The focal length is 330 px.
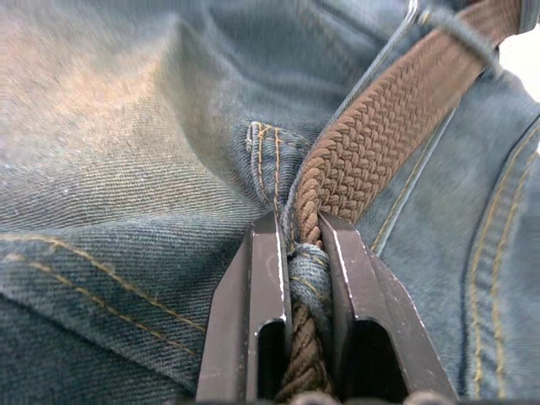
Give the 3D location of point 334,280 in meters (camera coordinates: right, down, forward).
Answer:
(0.013, 0.016, 0.067)

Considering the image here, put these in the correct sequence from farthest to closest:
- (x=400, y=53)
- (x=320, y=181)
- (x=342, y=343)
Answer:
(x=400, y=53) → (x=320, y=181) → (x=342, y=343)

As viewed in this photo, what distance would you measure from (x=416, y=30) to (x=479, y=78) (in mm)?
39

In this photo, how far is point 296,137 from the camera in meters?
0.12

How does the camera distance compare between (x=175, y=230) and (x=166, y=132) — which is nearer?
(x=175, y=230)

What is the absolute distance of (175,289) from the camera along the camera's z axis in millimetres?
73

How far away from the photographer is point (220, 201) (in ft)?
0.31

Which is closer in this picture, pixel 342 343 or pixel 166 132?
pixel 342 343

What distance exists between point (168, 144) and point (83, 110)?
0.098 feet

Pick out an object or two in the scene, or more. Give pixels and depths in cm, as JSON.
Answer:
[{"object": "braided belt", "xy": [355, 153], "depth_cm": 10.0}]

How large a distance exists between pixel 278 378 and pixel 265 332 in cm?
1.1

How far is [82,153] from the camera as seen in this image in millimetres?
93

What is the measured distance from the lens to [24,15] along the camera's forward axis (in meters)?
0.12

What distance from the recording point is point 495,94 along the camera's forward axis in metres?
0.14

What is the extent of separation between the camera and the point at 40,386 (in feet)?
0.20

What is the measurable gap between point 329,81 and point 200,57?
0.06 meters

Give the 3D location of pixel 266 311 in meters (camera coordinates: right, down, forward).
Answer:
(0.000, 0.019, 0.059)

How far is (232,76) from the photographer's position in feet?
0.44
